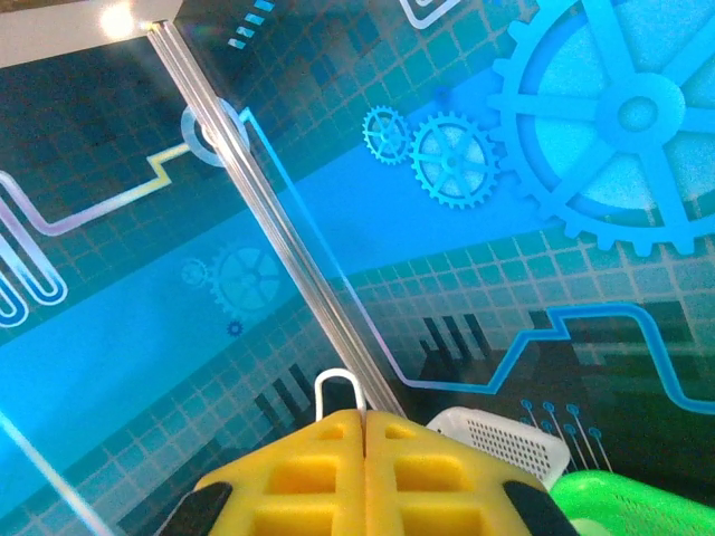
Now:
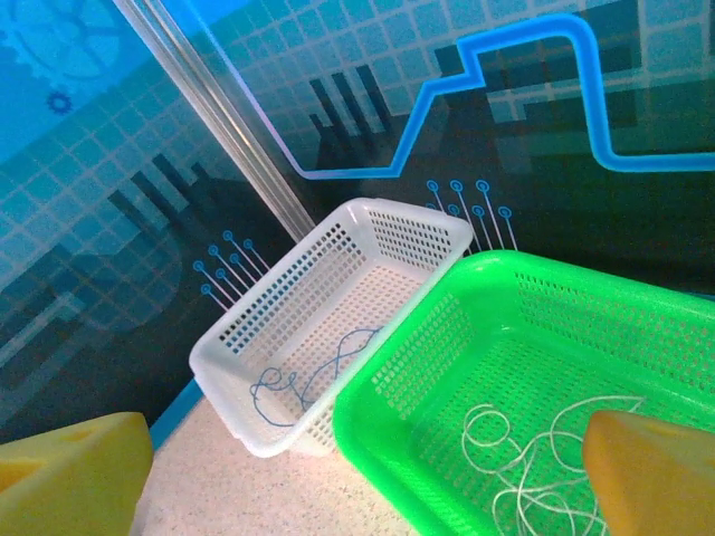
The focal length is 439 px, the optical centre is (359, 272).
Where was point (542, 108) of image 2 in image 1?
[619, 359]
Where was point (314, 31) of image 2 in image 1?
[431, 289]
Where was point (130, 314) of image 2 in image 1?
hidden
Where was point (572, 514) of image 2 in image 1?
out of view
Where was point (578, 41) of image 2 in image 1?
[641, 321]
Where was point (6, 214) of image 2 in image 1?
[185, 413]
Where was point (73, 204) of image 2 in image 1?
[230, 405]
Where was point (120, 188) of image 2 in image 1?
[263, 391]
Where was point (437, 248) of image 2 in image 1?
[535, 460]
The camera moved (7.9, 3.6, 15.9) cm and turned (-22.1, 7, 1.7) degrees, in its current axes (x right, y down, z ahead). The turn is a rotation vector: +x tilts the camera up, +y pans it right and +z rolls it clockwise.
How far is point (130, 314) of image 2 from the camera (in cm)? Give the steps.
Match in image 1: hidden, so can't triangulate
Estimated depth ~ 66.8 cm
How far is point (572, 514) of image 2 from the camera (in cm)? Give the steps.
Match in image 1: out of view, so can't triangulate
Estimated depth ~ 35.1 cm
